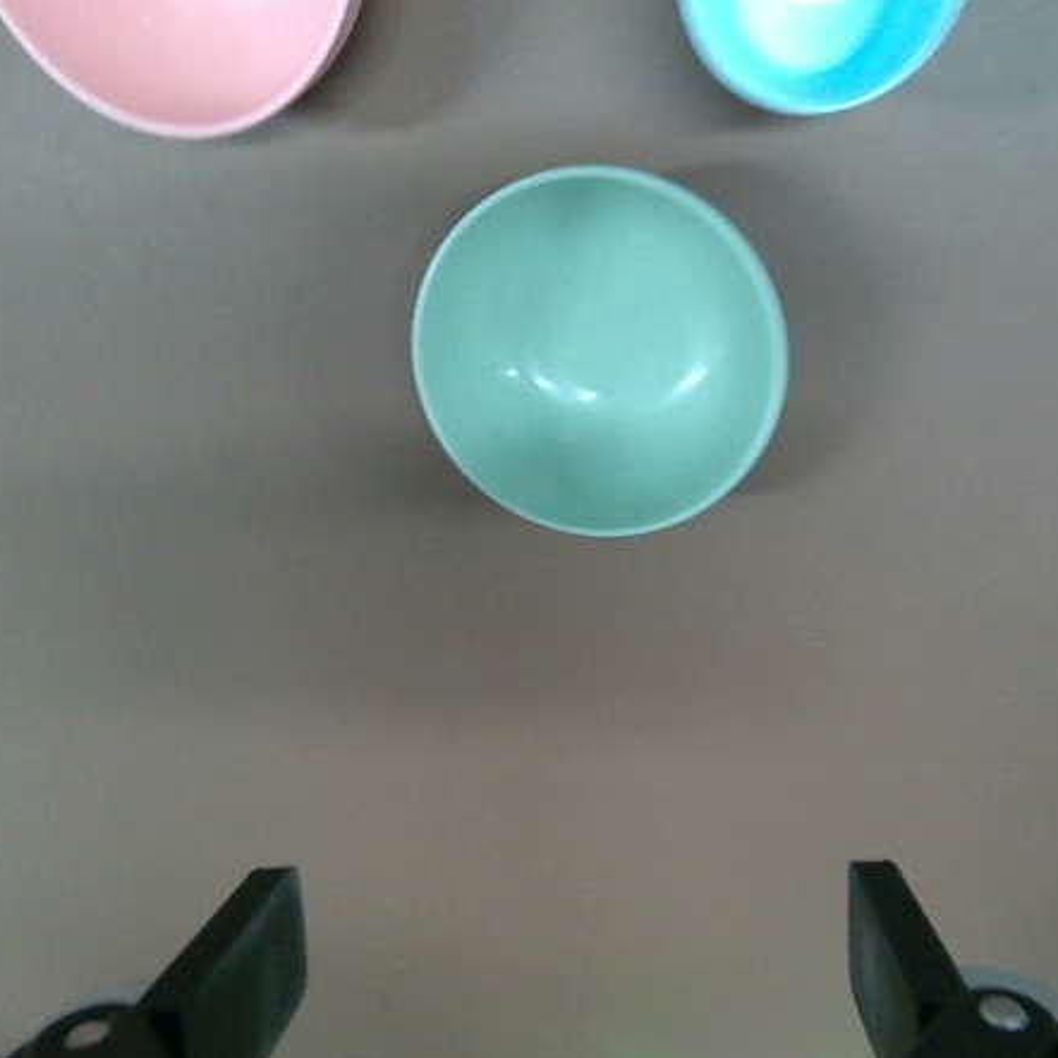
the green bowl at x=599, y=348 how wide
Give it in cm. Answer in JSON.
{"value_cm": 13}
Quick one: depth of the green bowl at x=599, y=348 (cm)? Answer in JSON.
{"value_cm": 37}
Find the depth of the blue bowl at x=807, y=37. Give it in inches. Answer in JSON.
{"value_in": 13}
